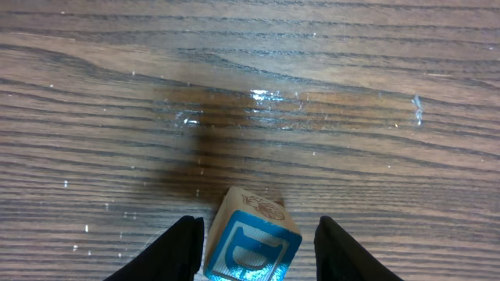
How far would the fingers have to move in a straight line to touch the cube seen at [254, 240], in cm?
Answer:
0.9
